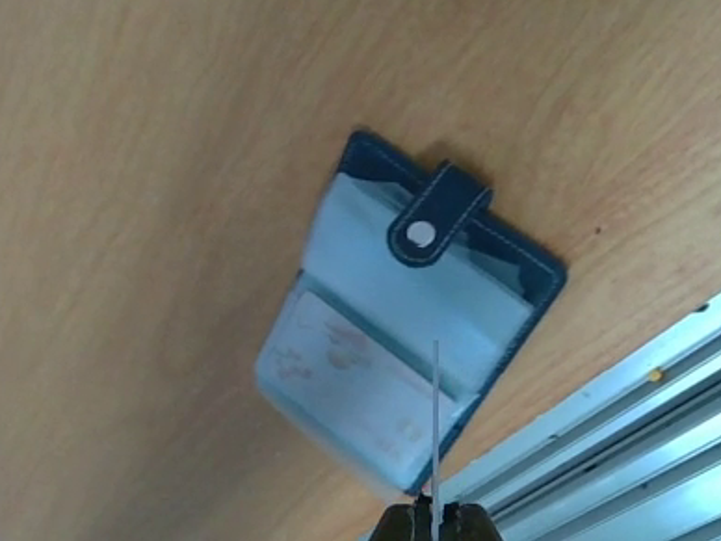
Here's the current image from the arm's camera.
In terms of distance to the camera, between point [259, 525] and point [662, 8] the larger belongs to point [259, 525].
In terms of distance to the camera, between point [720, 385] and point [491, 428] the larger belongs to point [491, 428].
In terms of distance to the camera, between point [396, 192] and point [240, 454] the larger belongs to point [240, 454].
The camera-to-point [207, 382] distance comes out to 16.4 inches.
